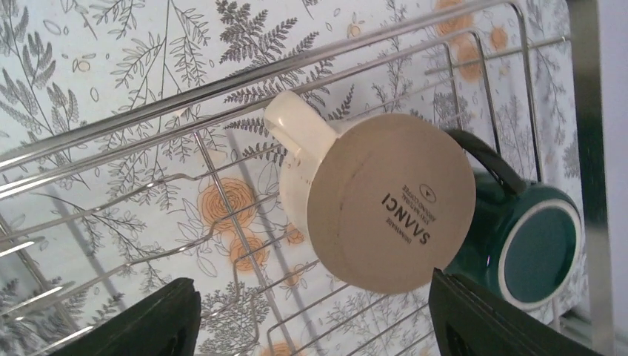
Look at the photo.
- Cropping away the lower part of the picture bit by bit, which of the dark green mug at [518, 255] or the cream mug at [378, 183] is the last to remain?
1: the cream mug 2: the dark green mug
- 1
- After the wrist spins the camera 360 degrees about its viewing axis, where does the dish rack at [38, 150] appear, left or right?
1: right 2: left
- 2
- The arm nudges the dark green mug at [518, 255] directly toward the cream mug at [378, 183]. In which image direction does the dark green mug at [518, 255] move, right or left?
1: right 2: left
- 2
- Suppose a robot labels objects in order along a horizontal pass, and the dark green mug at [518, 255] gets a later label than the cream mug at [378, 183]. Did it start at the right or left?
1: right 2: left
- 2
